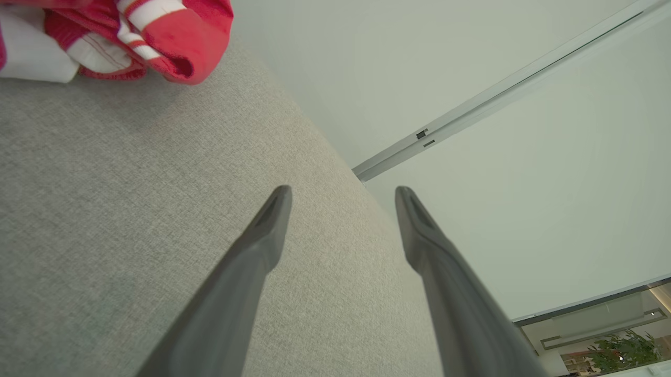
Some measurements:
- Which object, the spot at (408, 345) or the spot at (121, 20), has more distance to the camera?
- In terms of distance to the camera, between the spot at (408, 345) and the spot at (121, 20) the larger belongs to the spot at (408, 345).
- Estimate the distance between the camera and the spot at (180, 286). Give it in centimeters. Round it.
- Along the camera's viewing axis, the spot at (180, 286) is 15 cm out.
- Which is the more faraway one, the spot at (513, 106) or the spot at (572, 248)?
- Of the spot at (513, 106) and the spot at (572, 248), the one farther from the camera is the spot at (572, 248).
- Estimate how far from the lens the spot at (485, 124) is. Give it in centimeters. Round it.
- In camera coordinates, the spot at (485, 124) has a depth of 71 cm.
